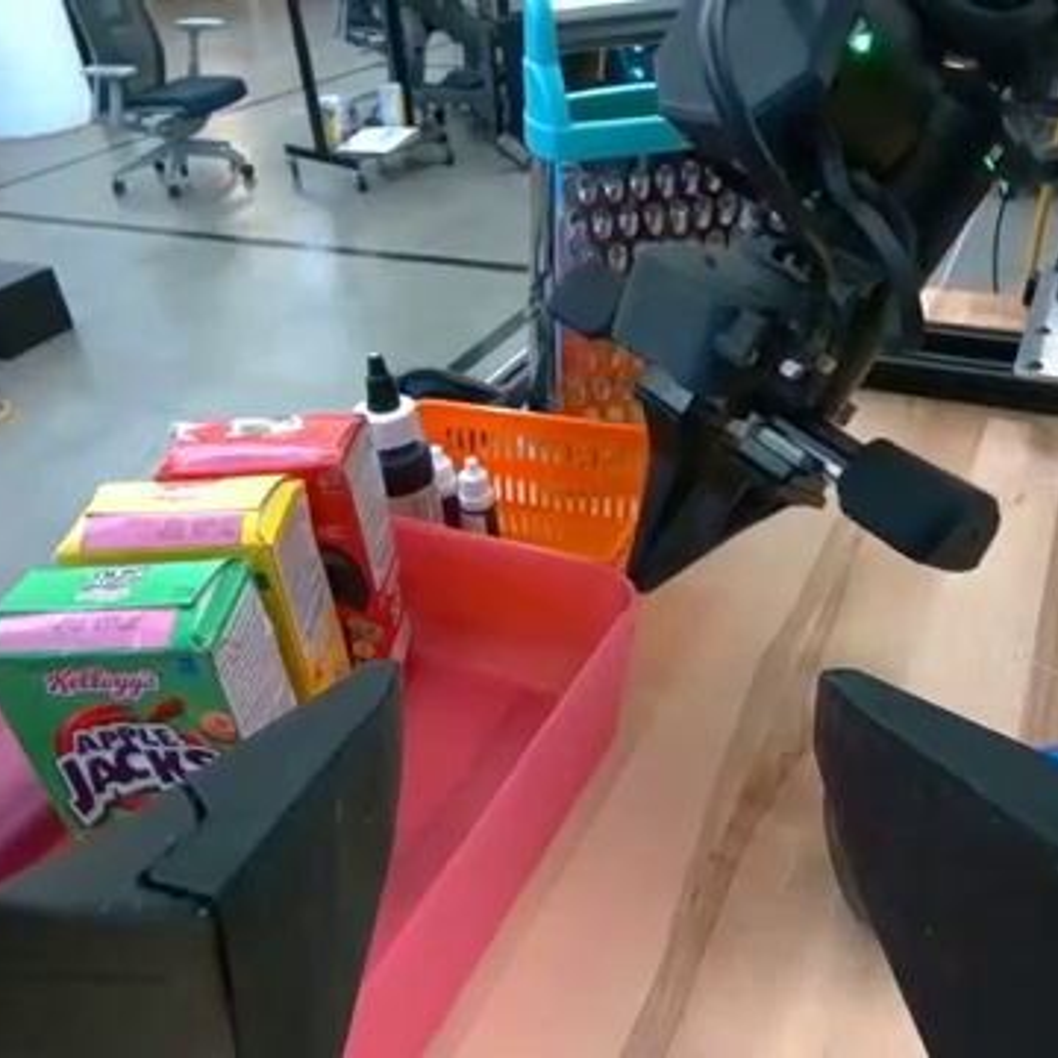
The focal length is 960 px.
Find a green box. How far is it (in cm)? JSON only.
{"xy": [136, 706], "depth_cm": 27.8}
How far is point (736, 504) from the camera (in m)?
0.369
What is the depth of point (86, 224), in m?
4.027
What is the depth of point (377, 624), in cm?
37.8
